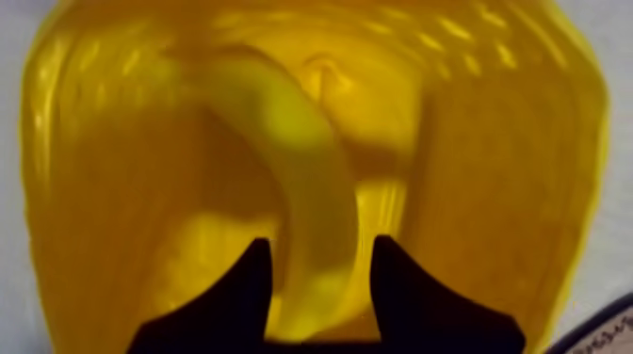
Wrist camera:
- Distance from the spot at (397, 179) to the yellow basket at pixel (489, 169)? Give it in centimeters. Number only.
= 5.7
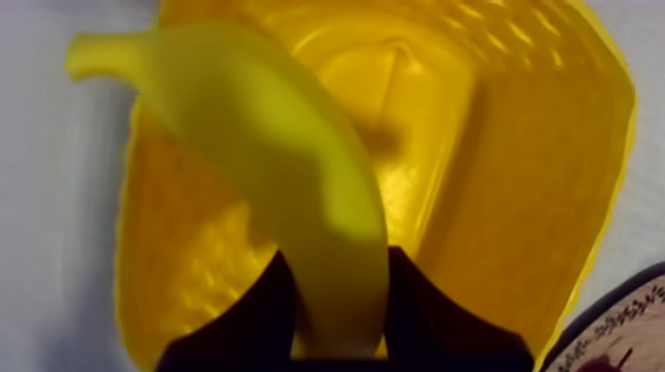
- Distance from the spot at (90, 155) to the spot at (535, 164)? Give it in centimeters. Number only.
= 29.3
